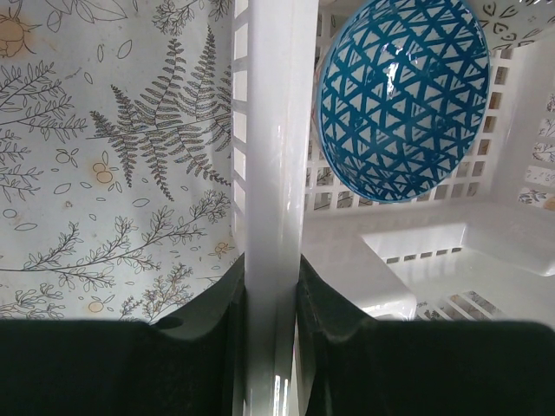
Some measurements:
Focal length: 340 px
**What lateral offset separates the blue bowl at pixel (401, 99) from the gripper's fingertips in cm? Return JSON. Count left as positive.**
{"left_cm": -8.4}

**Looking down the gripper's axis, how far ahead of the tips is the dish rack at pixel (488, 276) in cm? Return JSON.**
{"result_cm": 8.0}

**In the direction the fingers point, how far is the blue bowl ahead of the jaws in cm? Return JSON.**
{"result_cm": 11.5}

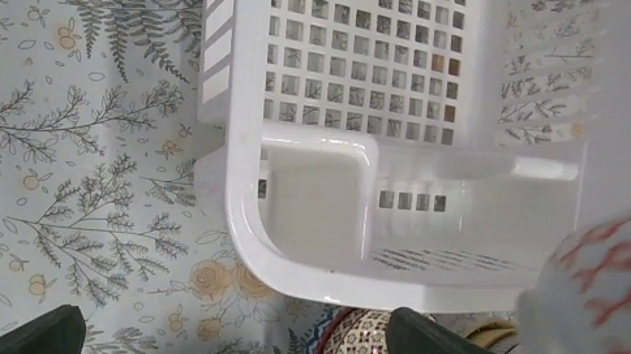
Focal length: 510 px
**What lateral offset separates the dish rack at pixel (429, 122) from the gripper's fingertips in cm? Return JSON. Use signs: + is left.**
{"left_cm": -16.4}

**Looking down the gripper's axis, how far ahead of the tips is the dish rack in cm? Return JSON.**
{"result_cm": 28.3}

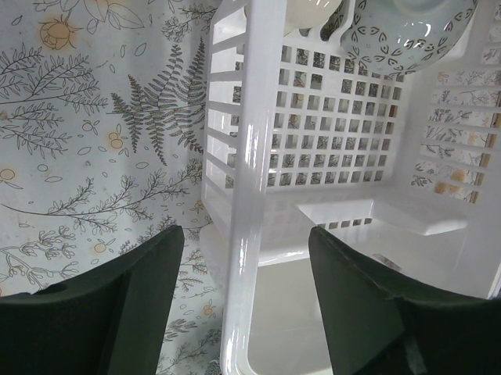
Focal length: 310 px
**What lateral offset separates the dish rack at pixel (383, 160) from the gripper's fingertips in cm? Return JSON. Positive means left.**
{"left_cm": -17.0}

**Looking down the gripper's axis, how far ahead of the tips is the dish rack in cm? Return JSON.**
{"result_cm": 19.3}

